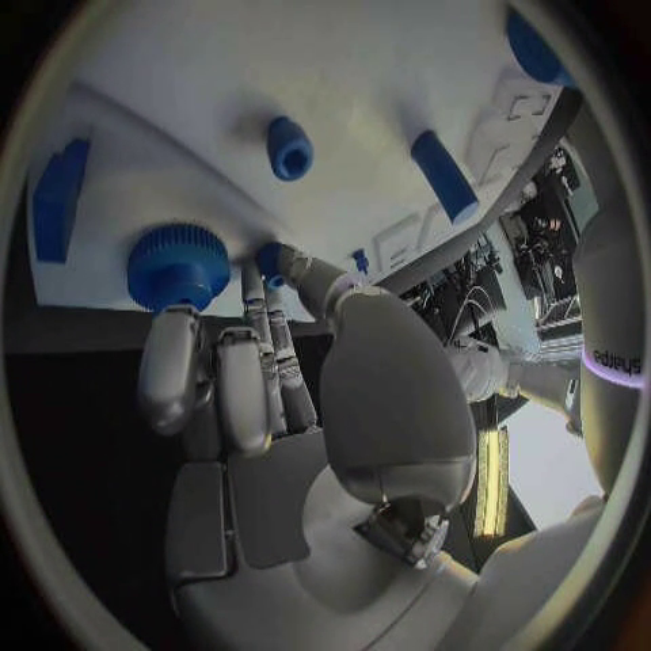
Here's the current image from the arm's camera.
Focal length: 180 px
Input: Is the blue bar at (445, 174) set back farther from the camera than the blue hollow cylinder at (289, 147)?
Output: yes
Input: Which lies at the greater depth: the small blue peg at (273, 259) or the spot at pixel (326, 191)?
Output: The small blue peg at (273, 259) is farther.
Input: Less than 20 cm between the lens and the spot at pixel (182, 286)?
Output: yes
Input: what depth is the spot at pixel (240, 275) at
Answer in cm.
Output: It's 13.4 cm away.
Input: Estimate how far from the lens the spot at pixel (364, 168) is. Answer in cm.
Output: About 8.0 cm from the camera.
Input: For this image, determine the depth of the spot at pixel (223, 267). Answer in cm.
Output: I'd say 9.5 cm.
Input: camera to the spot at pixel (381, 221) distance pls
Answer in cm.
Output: Somewhere near 14.0 cm.
